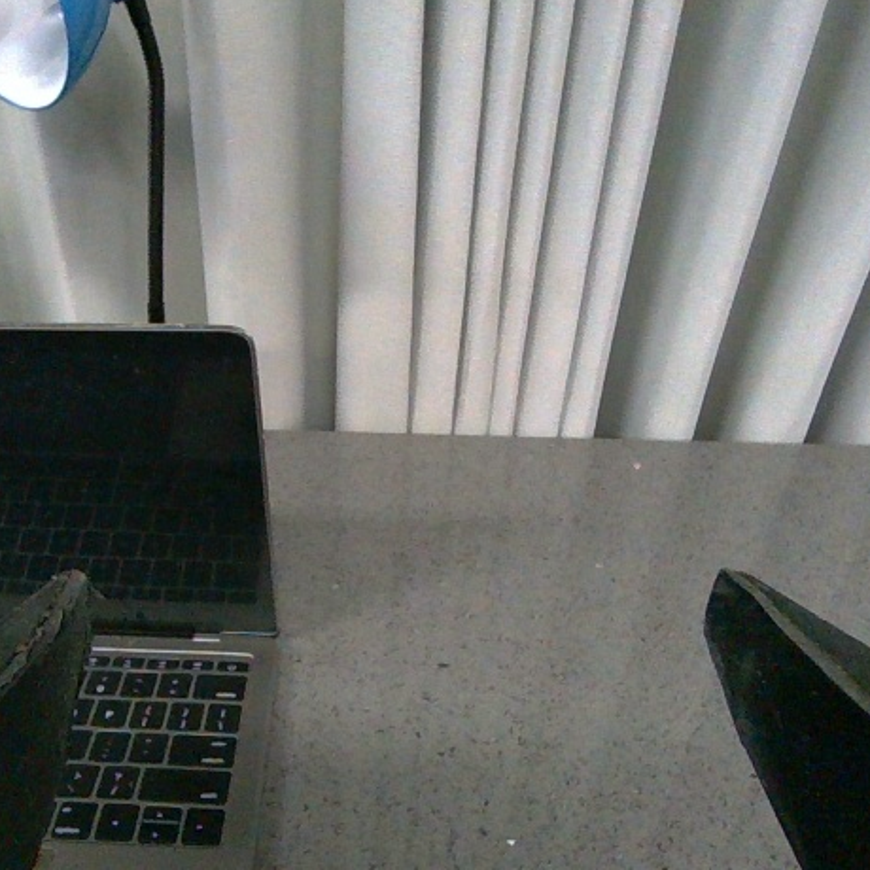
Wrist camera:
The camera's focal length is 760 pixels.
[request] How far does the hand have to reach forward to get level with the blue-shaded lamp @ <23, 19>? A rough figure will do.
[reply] 325 mm
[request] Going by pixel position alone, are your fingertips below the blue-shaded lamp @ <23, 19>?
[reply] yes
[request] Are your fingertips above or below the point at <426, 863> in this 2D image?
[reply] above
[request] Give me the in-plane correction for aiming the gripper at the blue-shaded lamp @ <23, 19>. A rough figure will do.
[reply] left: 151 mm, up: 59 mm
